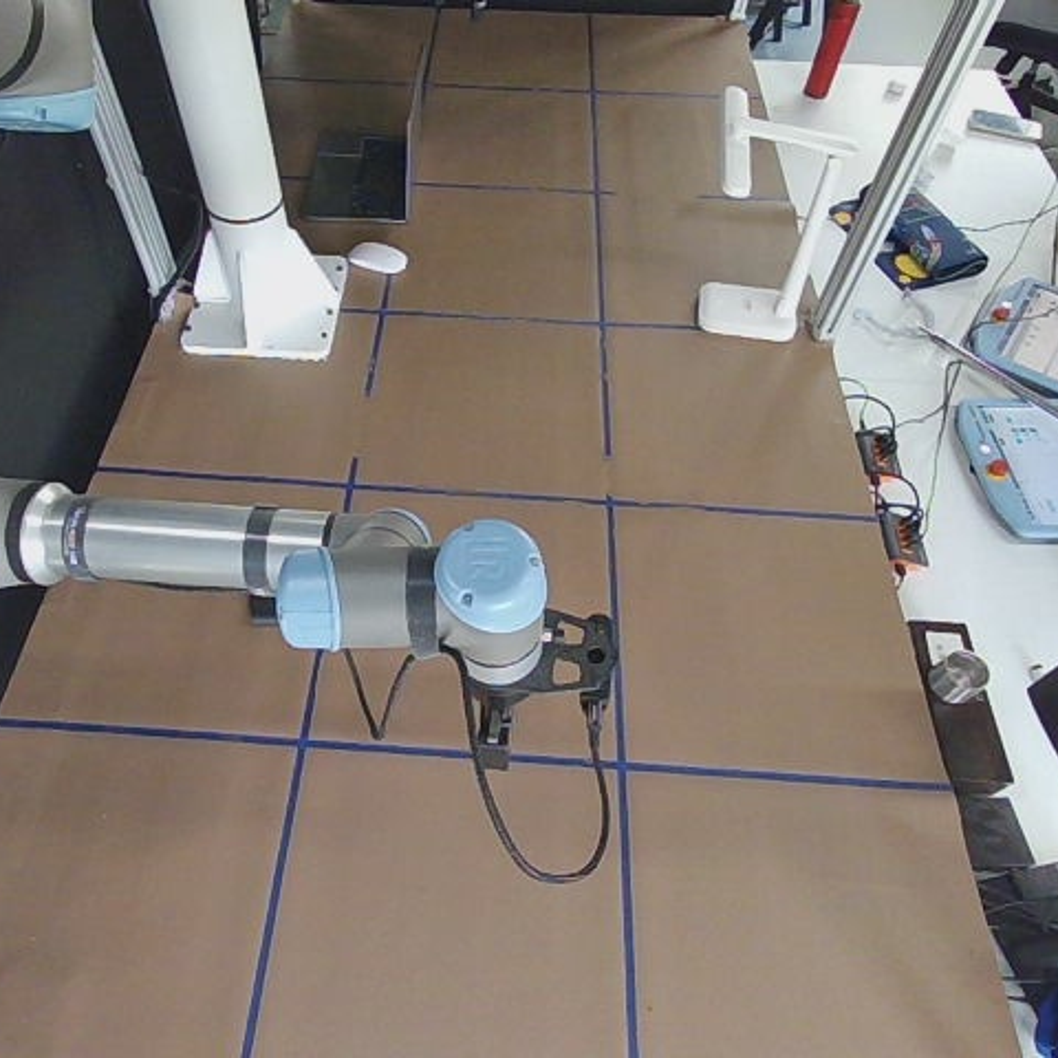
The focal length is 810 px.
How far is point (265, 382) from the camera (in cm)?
138.5
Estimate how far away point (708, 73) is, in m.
1.99
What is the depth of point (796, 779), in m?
1.00
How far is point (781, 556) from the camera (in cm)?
118.7
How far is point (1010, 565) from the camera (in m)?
1.30
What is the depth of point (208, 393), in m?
1.37
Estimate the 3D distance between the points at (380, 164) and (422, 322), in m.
0.50
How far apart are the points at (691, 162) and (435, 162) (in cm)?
55.5
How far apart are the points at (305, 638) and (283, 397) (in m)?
0.84
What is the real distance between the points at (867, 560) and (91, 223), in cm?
135.3
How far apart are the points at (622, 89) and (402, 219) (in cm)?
73.3
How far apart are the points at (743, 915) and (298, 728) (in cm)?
56.5
